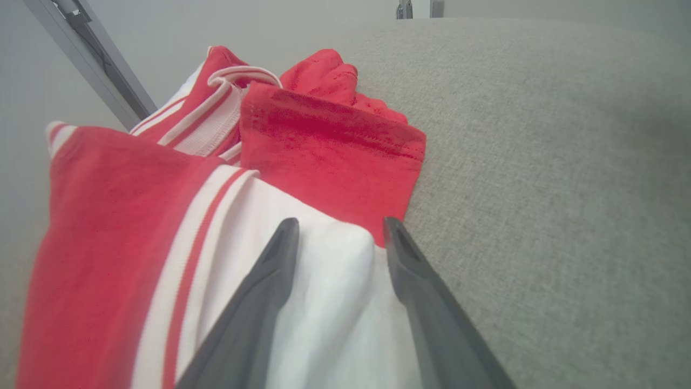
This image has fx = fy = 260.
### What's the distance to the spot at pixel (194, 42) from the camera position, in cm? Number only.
51.8

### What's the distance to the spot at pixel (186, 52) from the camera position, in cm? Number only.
51.4

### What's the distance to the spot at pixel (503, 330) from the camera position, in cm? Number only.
10.8

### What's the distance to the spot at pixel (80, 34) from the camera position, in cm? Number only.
38.3

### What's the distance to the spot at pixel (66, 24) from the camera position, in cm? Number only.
36.6

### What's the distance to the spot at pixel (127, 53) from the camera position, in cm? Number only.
44.4

